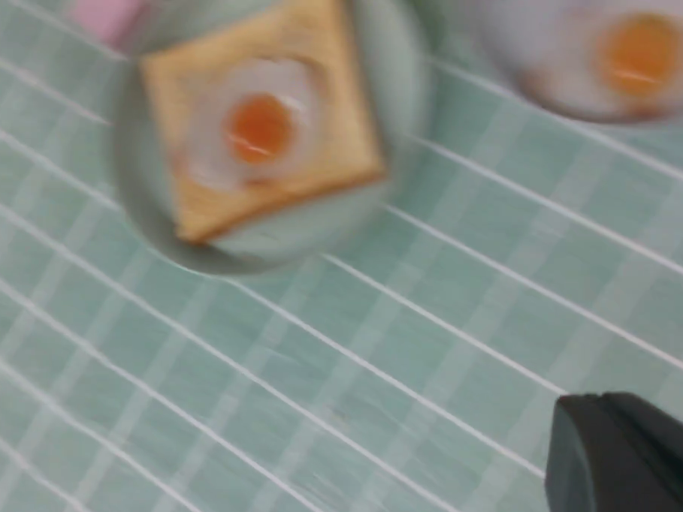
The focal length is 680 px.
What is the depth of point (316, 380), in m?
0.371
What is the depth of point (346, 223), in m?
0.369
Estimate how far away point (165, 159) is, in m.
0.404
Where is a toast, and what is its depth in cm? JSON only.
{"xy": [301, 31], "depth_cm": 37.1}
